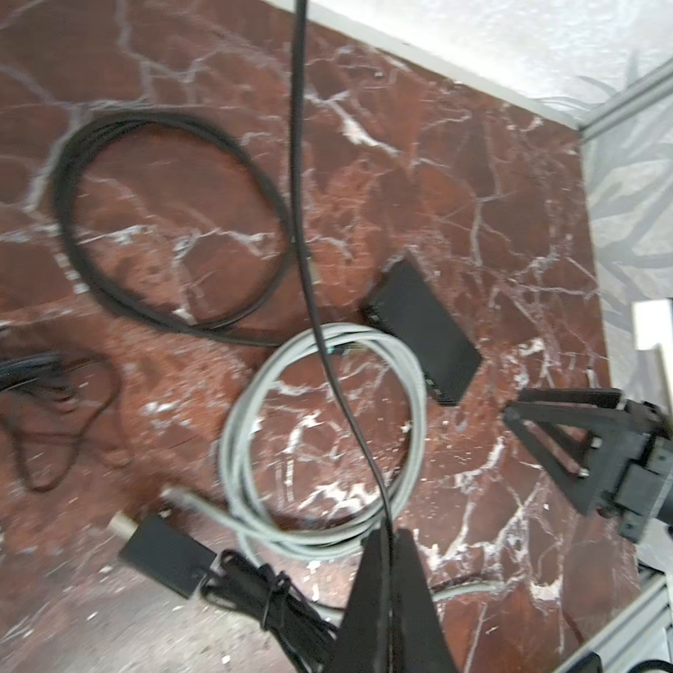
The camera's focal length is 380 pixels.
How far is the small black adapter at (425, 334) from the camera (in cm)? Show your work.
Real size ≈ 14.1 cm
Endpoints: (380, 282), (469, 383)
Apparent size = √((469 - 380)² + (383 - 282)²) = 135 px
Depth = focal length · real size / apparent size = 380 · 14.1 / 135 = 39.7 cm
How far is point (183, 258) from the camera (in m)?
0.30
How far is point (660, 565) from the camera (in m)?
0.63
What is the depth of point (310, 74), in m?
0.37
